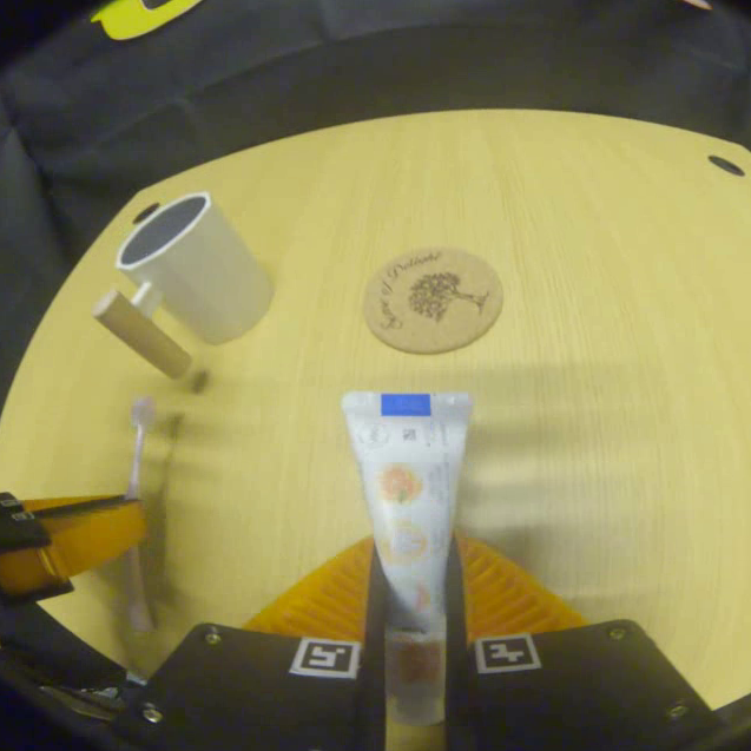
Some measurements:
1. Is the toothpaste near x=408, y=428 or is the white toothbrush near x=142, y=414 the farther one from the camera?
The white toothbrush.
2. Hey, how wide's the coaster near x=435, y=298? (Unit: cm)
9.4 cm.
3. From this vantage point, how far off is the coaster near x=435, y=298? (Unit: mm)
246 mm.
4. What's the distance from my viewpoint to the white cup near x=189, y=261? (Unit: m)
0.187 m.
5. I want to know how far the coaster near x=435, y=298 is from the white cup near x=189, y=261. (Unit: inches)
6.4 in.
